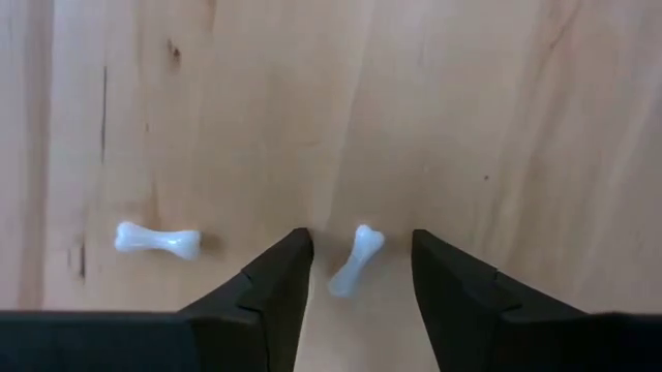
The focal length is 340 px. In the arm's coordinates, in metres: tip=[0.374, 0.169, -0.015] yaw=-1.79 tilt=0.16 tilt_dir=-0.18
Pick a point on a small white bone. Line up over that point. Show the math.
Small white bone: at (355, 257)
Where the gripper would land: (364, 247)
Error right in the picture ≈ -0.003 m
Error up in the picture ≈ 0.001 m
Picture right, in the arm's axes = (cos(yaw), sin(yaw)) = (cos(-1.79), sin(-1.79)) = (-0.217, -0.976)
Picture up, in the arm's axes = (-sin(yaw), cos(yaw)) = (0.976, -0.217)
Move = error right × picture right + error up × picture up = -0.003 × (-0.217, -0.976) + 0.001 × (0.976, -0.217) = (0.002, 0.003) m
Goal = tip + move = (0.374, 0.169) + (0.002, 0.003) = (0.376, 0.172) m
Length of the move = √(0.002² + 0.003²) = 0.004 m
Lined up before the move (within 0.02 m)? 0.004 < 0.02, so yes
